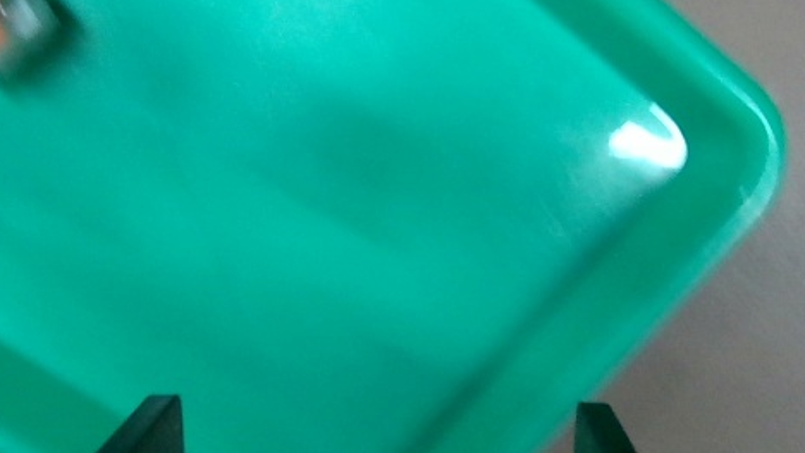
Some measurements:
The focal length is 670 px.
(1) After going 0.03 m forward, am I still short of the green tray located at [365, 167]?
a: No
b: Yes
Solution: b
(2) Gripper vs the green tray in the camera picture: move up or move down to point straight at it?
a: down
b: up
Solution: b
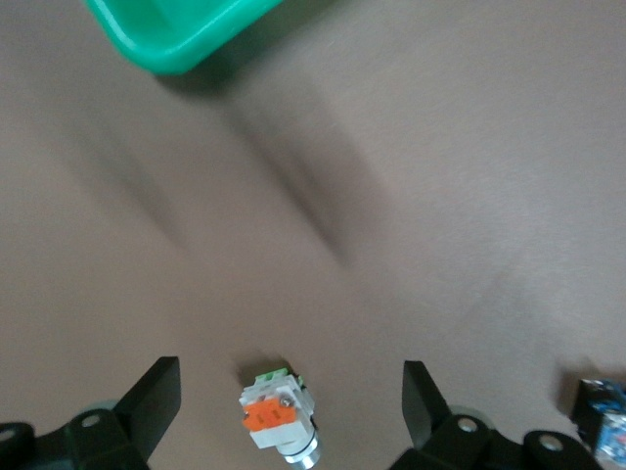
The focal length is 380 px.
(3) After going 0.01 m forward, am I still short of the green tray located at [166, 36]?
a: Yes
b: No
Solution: a
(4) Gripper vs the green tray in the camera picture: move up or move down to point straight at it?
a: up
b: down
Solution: a
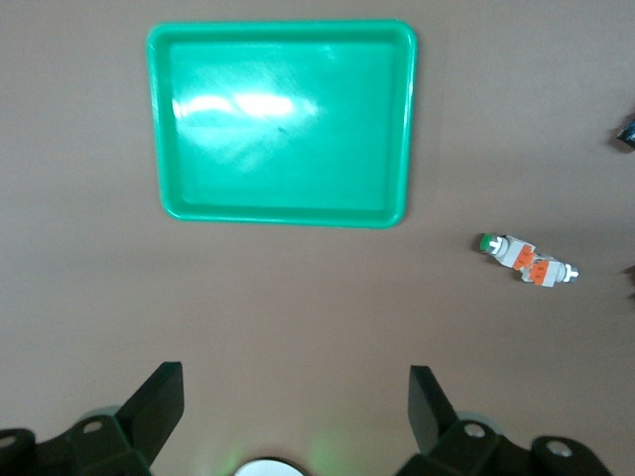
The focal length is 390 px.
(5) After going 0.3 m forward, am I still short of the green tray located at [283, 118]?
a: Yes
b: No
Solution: a
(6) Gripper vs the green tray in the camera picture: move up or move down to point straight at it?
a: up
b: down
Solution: a
